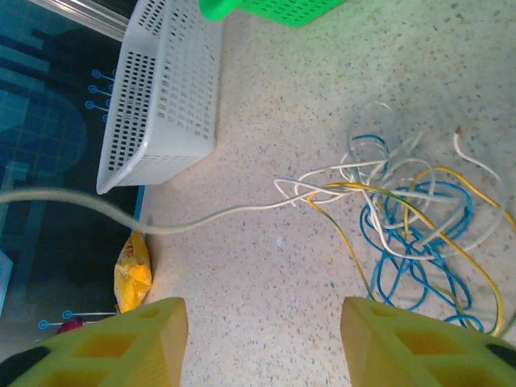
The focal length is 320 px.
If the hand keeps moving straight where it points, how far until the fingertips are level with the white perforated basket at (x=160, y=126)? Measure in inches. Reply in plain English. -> Approx. 11.2 in.
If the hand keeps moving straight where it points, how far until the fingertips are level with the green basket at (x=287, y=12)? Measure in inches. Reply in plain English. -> Approx. 10.7 in.
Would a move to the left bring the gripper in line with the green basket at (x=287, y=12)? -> no
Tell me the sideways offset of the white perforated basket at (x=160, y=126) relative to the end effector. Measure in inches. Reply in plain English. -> About 4.5 in to the left, I think.
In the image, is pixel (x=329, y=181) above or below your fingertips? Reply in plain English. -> In the image, pixel (x=329, y=181) is above the fingertips.
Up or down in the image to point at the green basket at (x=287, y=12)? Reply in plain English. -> Up, toward the green basket at (x=287, y=12).
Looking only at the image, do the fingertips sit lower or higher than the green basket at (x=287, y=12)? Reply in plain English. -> In the image, the fingertips appear lower than the green basket at (x=287, y=12).
